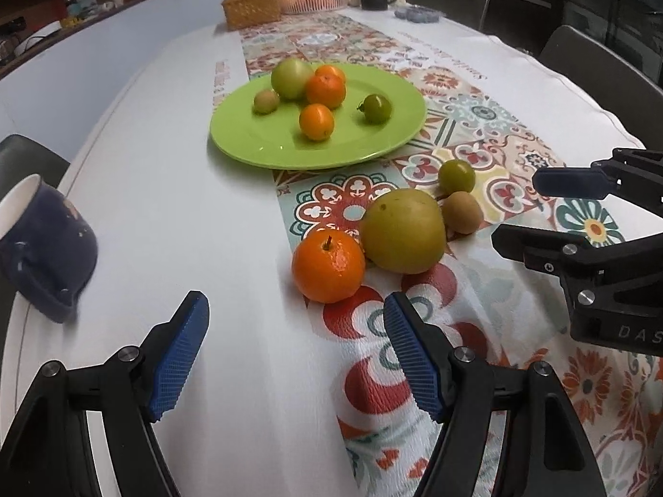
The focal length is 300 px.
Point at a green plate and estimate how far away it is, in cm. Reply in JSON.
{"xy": [271, 141], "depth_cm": 27.2}
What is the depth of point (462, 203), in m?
0.167
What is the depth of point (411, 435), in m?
0.109
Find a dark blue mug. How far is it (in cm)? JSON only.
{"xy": [41, 236], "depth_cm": 15.3}
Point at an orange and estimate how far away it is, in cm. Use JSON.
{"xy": [329, 262], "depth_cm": 14.5}
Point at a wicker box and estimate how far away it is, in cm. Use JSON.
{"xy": [247, 9], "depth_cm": 67.5}
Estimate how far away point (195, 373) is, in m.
0.147
